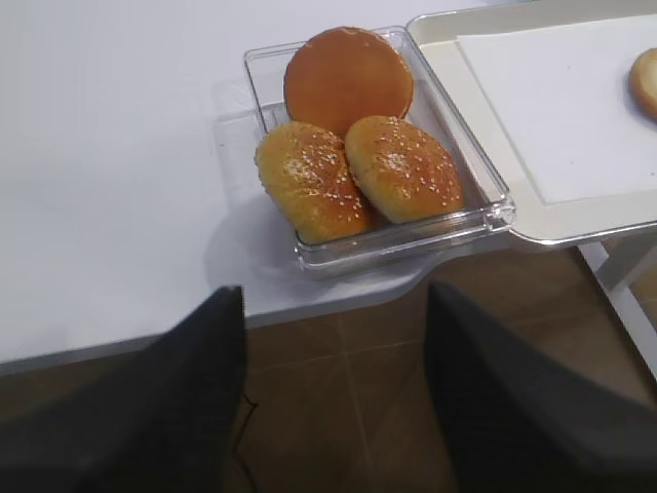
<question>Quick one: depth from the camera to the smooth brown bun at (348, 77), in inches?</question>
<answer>12.0 in</answer>
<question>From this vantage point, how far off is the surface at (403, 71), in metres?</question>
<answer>0.307 m</answer>
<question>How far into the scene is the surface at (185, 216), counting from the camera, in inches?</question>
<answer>13.9 in</answer>
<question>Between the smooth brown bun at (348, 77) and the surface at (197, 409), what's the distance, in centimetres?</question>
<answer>25.2 cm</answer>
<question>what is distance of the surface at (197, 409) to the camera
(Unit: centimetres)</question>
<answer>8.5 cm</answer>
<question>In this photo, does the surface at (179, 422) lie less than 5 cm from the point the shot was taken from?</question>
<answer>no</answer>
